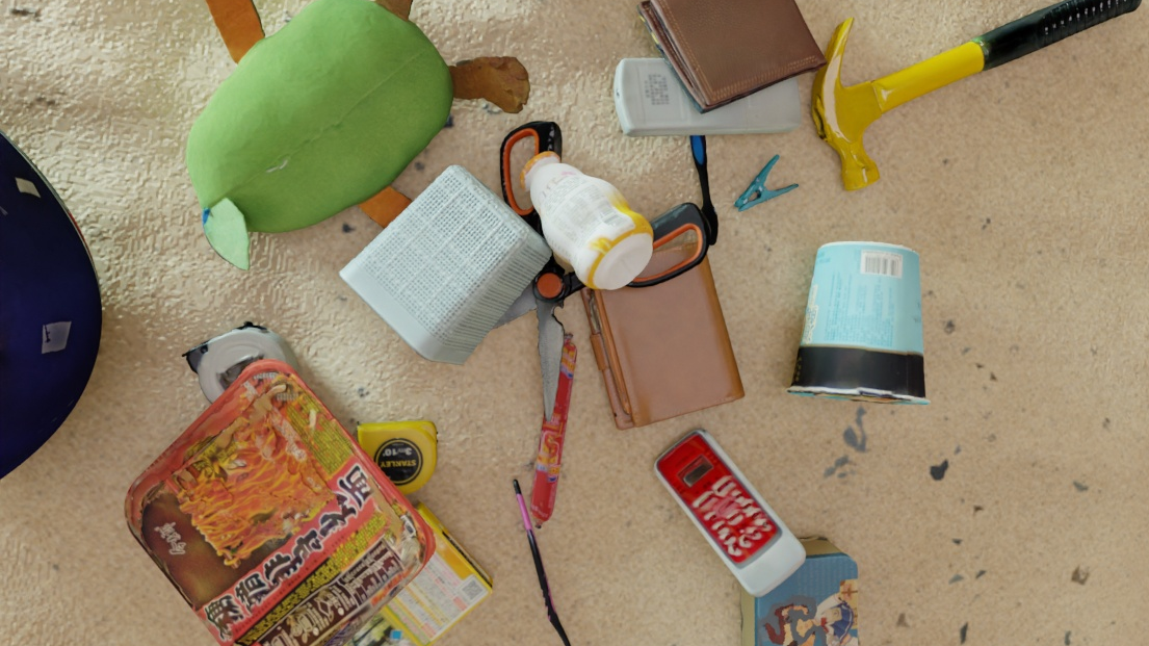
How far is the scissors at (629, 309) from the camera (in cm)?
72.0
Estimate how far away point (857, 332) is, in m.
0.696
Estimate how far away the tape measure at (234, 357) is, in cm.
69.3
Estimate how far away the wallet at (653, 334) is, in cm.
75.0
